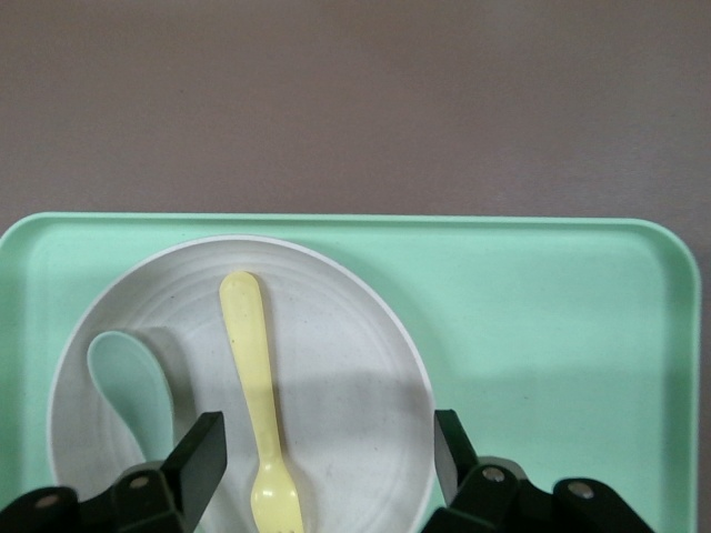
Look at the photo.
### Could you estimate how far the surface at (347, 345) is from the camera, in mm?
234 mm

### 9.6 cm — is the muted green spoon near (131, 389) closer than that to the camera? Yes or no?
no

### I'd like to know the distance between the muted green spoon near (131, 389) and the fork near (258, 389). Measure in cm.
6.8 cm

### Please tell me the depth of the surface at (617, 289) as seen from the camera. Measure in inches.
8.9 in

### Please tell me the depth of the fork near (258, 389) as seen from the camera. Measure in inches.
9.1 in

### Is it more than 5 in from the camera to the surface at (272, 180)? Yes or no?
yes

